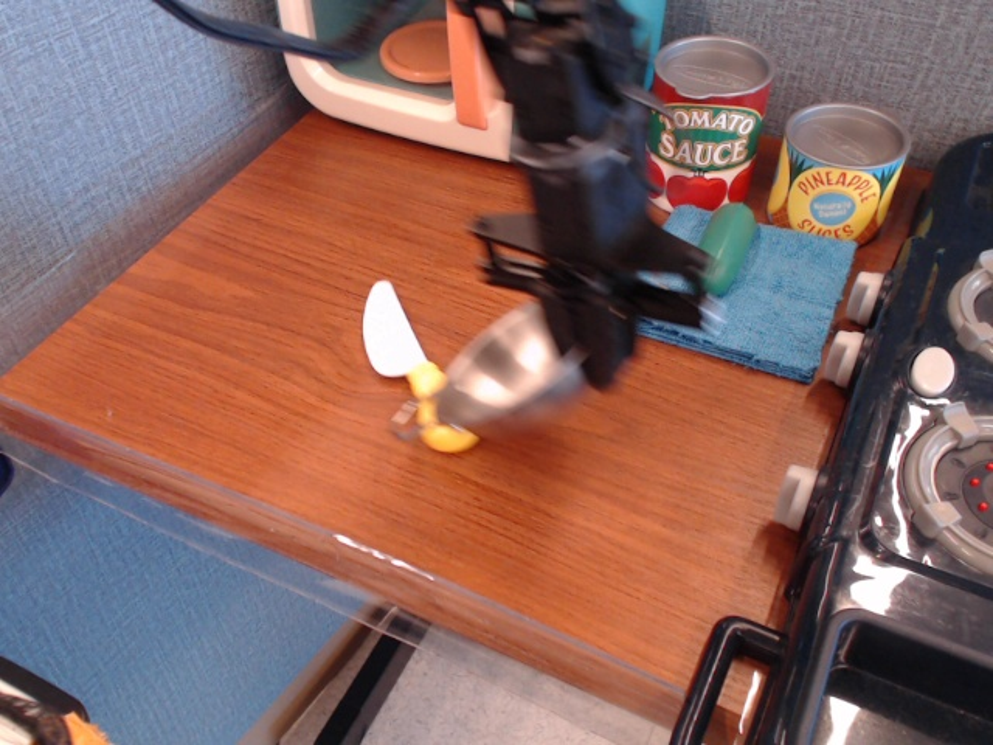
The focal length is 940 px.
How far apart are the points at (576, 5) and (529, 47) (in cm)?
3.5
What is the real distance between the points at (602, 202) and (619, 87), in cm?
4.2
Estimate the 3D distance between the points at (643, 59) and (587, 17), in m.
0.025
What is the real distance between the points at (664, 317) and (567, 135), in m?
0.079
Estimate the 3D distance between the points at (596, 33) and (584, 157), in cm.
4.1
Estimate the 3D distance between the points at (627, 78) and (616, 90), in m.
0.008
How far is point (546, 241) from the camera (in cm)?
35.5
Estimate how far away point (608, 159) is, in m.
0.331
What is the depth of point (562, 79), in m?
0.306
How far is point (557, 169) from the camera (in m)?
0.319
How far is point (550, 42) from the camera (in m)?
0.307
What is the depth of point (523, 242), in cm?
36.6
